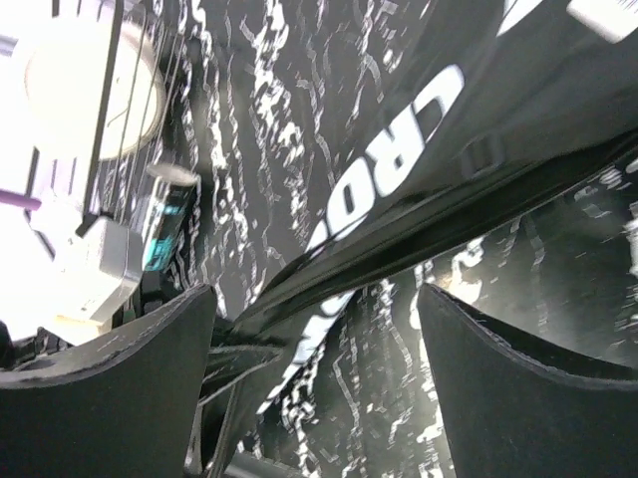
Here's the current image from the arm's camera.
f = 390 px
How far is point column 331, row 270 away from point column 507, row 196, in cm? Answer in JSON.
Answer:
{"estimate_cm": 10.5}
Distance of point column 31, row 119 from the lens, in cm? Answer in JSON.
Answer:
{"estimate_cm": 50.7}
distance from camera to point column 549, row 457, in cm? Answer in JSON.
Answer:
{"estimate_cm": 6.7}
What's the range from the camera to point column 331, row 270, in cm? Answer in JSON.
Answer:
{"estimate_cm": 23.7}
How far back from the lens is point column 507, row 196, in cm? Answer in JSON.
Answer:
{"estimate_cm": 19.9}
Estimate depth: point column 161, row 100. Use cm. Answer in JSON.
Answer:
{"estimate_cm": 57.2}
Between point column 623, row 312 and point column 303, row 144, which is at greater depth? Answer in JSON.
Answer:
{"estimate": "point column 303, row 144"}
